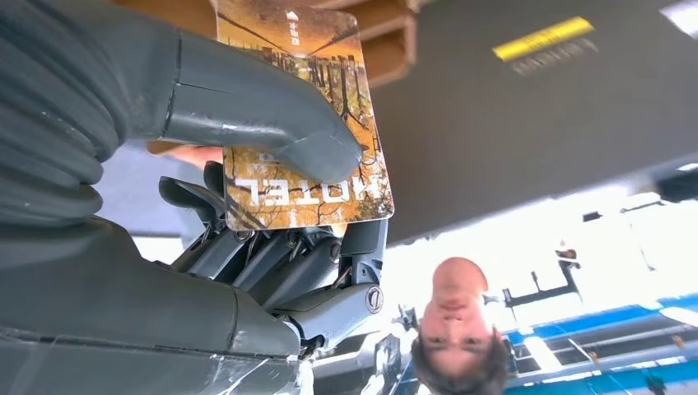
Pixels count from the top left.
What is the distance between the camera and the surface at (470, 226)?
Depth: 29.2 cm.
